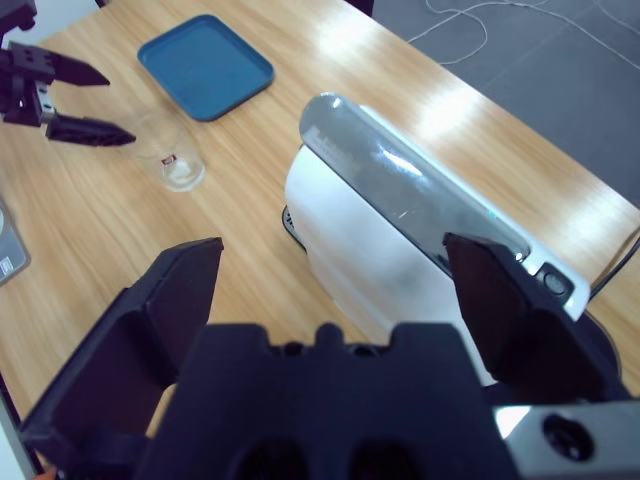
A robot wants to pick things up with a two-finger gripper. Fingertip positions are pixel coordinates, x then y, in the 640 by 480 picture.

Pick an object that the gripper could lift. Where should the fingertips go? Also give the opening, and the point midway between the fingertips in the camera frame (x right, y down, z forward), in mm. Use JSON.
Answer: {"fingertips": [[143, 176], [200, 142]], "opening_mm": 89, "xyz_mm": [-214, -131, 406]}

